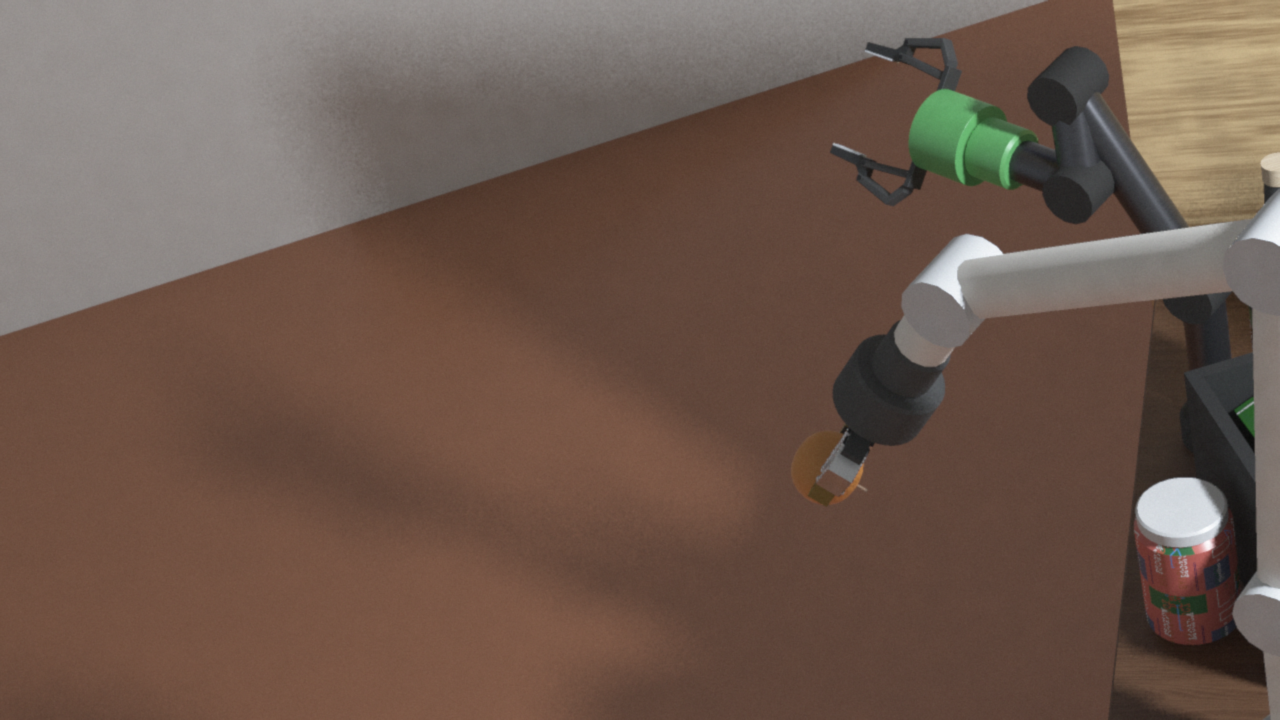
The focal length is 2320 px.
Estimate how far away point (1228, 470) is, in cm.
201.6
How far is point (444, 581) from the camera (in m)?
3.562
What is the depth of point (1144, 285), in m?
1.670
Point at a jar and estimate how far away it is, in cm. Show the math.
Location: (1187, 560)
Edges: (1178, 478), (1196, 644)
Span in the image = sqrt((1196 - 1178)^2 + (644 - 478)^2) = 167 px
Actual span ≈ 14.7 cm
Depth = focal length * actual span / span in the image = 2320 * 14.7 / 167 = 204.2 cm
